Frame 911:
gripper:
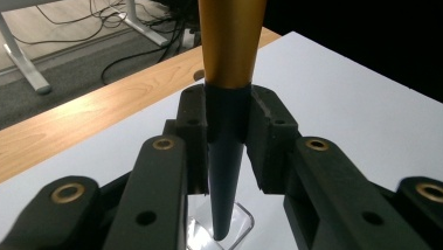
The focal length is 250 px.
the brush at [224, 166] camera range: 12 cm.
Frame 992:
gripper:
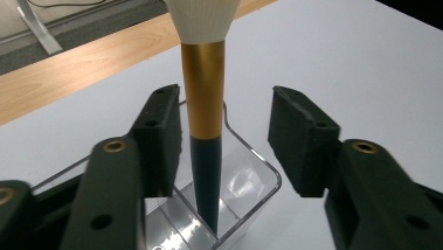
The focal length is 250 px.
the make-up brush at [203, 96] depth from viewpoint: 10 cm.
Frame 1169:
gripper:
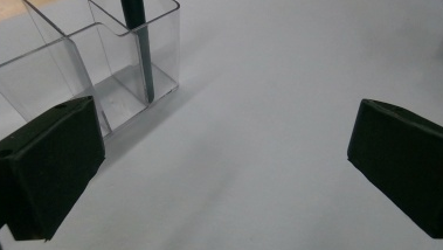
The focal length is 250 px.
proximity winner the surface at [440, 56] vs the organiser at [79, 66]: The organiser at [79, 66].
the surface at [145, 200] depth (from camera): 19 cm.
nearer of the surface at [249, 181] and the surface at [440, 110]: The surface at [249, 181].
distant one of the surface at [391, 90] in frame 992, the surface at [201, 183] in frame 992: The surface at [391, 90] in frame 992.
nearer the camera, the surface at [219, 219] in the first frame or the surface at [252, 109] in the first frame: The surface at [252, 109] in the first frame.
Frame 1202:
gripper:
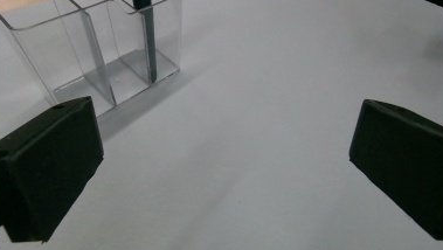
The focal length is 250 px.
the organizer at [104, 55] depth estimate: 19 cm.
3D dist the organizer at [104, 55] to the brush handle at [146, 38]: 4 cm.
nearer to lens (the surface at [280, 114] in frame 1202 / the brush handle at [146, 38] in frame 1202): The brush handle at [146, 38] in frame 1202.
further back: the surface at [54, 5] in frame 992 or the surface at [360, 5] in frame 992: The surface at [54, 5] in frame 992.
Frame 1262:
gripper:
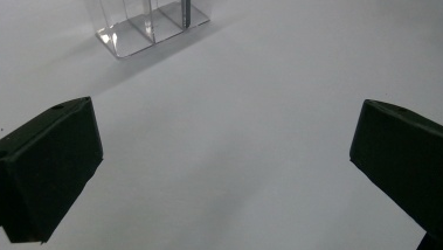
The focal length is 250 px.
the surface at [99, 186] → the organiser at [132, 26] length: 15 cm.
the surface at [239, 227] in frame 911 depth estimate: 18 cm.
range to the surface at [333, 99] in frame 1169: 27 cm.
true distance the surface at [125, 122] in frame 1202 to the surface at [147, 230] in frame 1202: 10 cm.
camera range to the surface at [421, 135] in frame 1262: 7 cm.
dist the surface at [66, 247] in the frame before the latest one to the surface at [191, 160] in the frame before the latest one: 11 cm.
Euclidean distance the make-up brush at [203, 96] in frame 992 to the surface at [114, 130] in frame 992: 16 cm.
